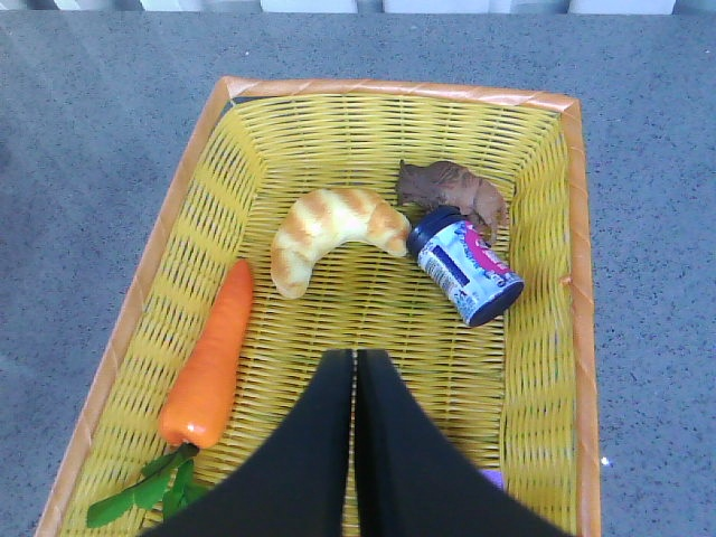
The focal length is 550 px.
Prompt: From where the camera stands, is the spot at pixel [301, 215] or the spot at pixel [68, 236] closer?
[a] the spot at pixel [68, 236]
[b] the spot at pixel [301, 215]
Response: b

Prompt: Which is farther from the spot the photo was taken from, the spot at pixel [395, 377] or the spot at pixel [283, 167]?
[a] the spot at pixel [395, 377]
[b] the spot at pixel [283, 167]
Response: b

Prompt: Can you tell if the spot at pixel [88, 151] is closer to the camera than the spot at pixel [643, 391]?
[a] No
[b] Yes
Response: a

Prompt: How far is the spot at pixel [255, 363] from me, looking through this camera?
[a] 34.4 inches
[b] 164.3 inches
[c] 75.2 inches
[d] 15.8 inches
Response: d

